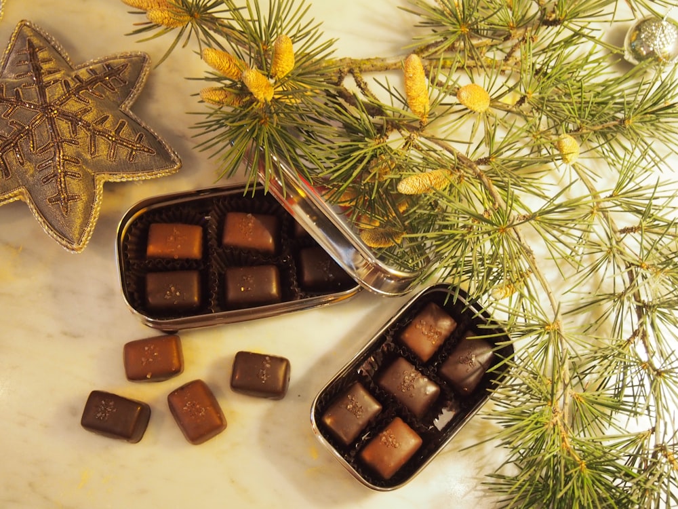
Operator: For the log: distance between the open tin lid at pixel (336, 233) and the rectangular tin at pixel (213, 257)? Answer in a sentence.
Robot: I get 6.7 centimeters.
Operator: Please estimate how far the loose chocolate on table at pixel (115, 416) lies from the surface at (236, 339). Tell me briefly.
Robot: 6.5 centimeters
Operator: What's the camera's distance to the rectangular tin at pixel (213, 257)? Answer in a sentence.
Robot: It's about 37.4 centimeters away.
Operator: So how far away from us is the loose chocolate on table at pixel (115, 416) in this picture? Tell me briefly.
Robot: 35.4 centimeters from the camera.
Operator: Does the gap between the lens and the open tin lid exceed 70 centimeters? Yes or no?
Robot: no
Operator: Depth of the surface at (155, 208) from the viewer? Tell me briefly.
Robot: Estimated at 37.0 centimeters.
